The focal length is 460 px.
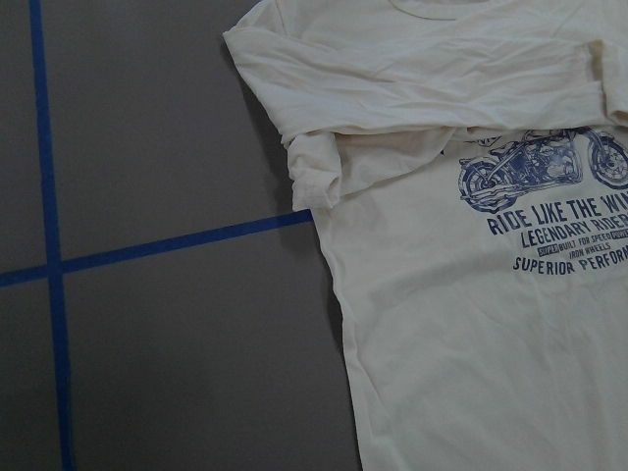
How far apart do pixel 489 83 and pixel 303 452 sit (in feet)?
1.166

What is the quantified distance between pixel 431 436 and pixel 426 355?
0.174 ft

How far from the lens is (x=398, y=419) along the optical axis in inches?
12.20

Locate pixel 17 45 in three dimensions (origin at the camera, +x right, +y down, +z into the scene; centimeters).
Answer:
(-26.4, -17.1, 40.3)

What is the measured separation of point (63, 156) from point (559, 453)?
42.9 centimetres

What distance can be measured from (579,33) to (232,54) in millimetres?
349

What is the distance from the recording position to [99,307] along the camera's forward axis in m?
0.324

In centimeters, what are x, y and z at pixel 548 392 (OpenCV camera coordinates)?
(16.6, 11.0, 32.3)

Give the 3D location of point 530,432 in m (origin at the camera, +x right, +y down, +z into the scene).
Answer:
(0.148, 0.134, 0.313)

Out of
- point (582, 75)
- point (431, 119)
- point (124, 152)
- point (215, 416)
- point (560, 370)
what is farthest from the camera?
point (582, 75)

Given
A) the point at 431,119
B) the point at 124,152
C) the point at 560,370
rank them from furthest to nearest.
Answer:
the point at 431,119 → the point at 124,152 → the point at 560,370

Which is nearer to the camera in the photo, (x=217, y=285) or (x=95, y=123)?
(x=217, y=285)

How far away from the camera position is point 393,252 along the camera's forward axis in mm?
354

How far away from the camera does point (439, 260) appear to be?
352 millimetres

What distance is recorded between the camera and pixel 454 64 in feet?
1.419

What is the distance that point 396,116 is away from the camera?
0.401 meters

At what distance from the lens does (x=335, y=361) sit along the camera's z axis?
323 mm

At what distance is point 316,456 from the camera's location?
0.299m

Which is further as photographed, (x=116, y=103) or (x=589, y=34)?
(x=589, y=34)

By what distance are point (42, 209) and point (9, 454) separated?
171 mm

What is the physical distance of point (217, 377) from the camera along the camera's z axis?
1.026 ft

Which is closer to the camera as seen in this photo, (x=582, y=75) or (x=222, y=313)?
(x=222, y=313)
